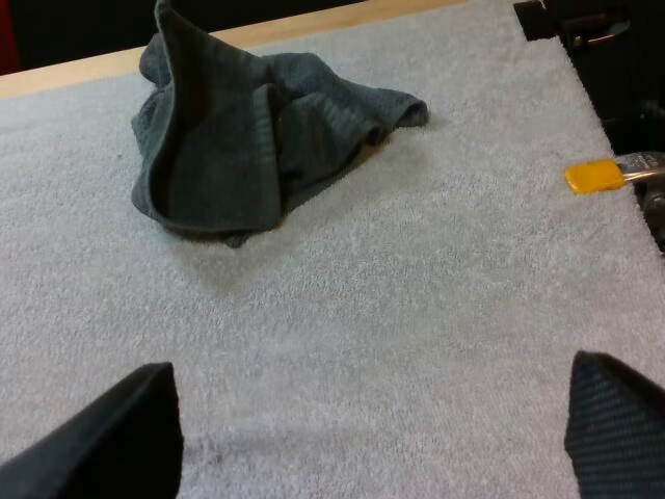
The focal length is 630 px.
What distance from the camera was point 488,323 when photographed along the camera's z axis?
38.5cm

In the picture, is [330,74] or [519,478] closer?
[519,478]

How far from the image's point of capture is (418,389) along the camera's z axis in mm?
364

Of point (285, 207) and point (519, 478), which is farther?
point (285, 207)

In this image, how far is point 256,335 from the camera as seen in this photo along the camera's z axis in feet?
1.337

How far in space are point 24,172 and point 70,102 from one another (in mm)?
112

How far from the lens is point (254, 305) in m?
0.425

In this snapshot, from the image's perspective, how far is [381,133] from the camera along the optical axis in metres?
0.511

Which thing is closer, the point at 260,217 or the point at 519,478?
the point at 519,478

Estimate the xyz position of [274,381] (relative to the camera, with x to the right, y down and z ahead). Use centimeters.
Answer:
(-4.0, 7.4, 38.4)

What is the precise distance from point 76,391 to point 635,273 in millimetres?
354

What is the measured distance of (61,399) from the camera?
1.311 feet

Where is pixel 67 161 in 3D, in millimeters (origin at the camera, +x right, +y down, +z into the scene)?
(-252, -90, 588)

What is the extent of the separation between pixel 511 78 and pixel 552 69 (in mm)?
34

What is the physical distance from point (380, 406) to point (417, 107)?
27.1cm

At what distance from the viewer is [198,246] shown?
1.549 ft

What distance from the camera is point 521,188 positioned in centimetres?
45.5
